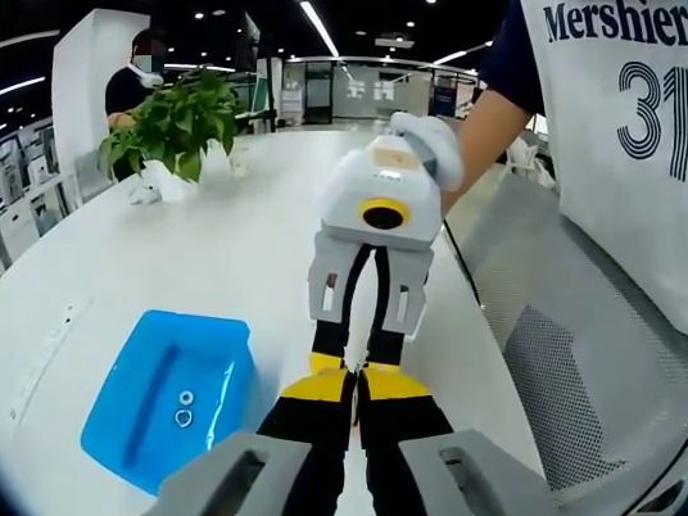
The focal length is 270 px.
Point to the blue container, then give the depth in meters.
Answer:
(175, 388), 0.204 meters

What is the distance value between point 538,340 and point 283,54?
6.508m

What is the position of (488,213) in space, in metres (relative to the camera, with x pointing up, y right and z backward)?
(0.066, 0.221, -0.367)

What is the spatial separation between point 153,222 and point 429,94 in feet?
20.109

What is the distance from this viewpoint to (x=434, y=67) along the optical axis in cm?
464.8

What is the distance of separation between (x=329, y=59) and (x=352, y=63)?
515 mm

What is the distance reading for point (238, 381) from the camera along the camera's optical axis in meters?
0.196

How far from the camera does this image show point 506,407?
0.191m

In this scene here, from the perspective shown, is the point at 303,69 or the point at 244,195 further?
the point at 303,69

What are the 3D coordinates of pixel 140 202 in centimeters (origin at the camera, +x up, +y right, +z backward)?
(15.5, -59.6, -61.2)

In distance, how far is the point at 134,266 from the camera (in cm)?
36.5

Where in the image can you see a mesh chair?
(592, 363)

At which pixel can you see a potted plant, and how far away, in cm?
(182, 132), 47.4 cm

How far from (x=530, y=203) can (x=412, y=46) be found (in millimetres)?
5938

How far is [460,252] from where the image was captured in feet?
1.338

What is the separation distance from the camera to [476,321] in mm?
287

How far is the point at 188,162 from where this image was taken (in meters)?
0.510

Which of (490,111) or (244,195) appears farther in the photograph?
(244,195)

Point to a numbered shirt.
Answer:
(636,132)

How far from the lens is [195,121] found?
46.4 cm

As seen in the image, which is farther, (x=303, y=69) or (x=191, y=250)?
(x=303, y=69)
